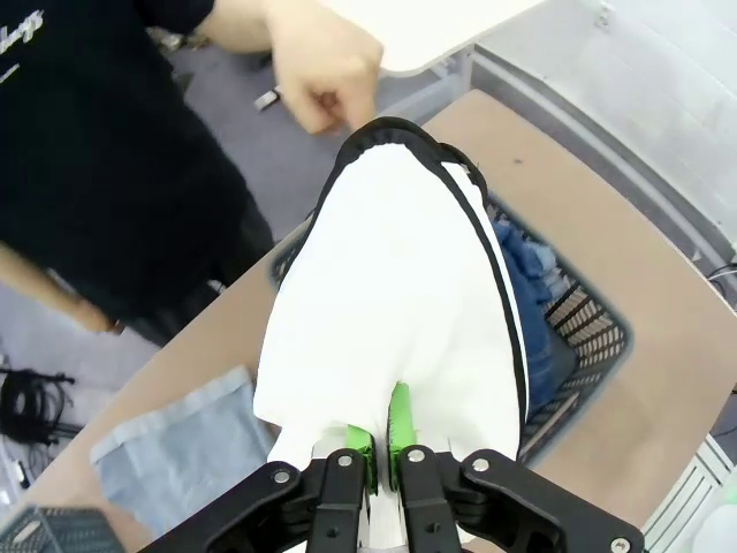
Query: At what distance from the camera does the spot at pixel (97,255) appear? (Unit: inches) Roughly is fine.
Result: 18
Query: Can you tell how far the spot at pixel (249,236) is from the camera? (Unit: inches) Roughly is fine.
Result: 29
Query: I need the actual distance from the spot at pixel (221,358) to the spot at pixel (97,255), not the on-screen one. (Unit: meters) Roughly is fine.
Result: 0.21
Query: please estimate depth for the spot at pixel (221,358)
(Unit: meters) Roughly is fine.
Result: 0.50
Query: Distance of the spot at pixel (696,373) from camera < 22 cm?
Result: No.
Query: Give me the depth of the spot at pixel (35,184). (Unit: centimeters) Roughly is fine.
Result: 33
